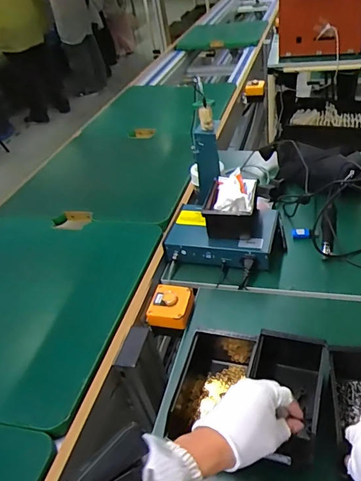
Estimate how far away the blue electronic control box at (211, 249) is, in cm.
89.8
